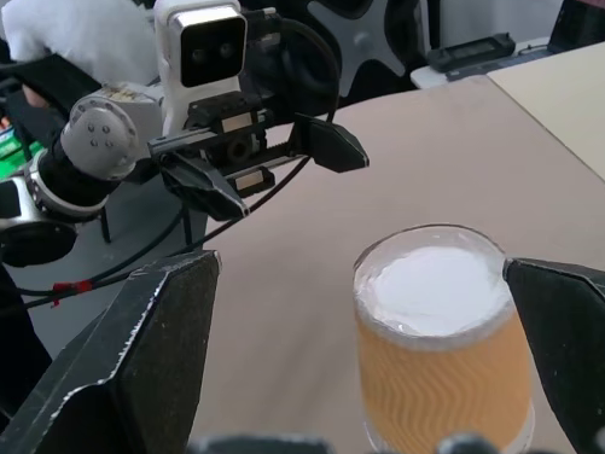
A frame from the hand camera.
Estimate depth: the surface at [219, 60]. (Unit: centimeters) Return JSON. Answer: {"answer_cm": 27.7}
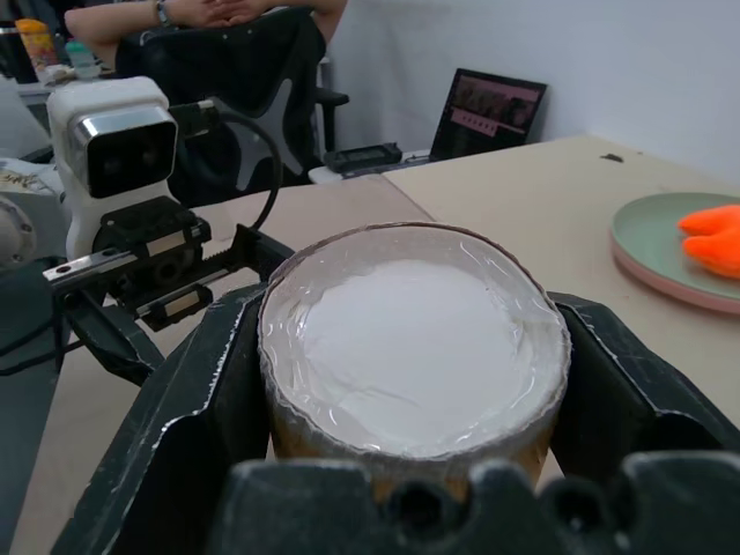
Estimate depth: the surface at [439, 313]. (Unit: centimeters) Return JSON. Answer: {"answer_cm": 8.3}
